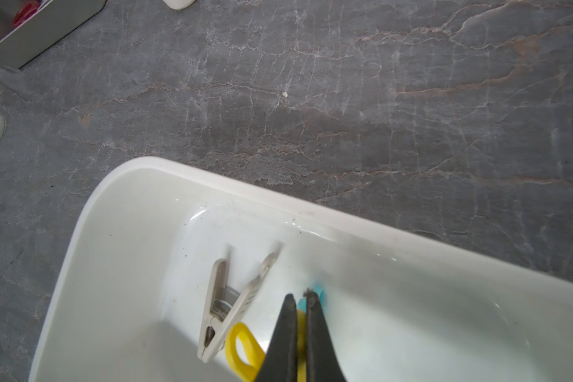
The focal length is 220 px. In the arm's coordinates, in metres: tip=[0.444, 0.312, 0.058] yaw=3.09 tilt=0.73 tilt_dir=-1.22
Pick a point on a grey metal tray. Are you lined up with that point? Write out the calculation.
Grey metal tray: pixel (52, 29)
Where the gripper would land if it went straight down: (318, 289)
Gap right in the image ≈ -0.334 m
Gap up in the image ≈ 0.259 m
Image right, in the arm's axes = (cos(yaw), sin(yaw)) = (cos(3.09), sin(3.09)) = (-0.999, 0.052)
Image up, in the arm's axes = (-sin(yaw), cos(yaw)) = (-0.052, -0.999)
Move = gap right × image right + gap up × image up = -0.334 × (-0.999, 0.052) + 0.259 × (-0.052, -0.999) = (0.320, -0.276) m
Goal = tip + move = (0.444, 0.312) + (0.320, -0.276) = (0.764, 0.036) m
Distance to move = √(0.320² + (-0.276)²) = 0.423 m
Lined up (within 0.02 m)? 0.423 ≥ 0.02, so no
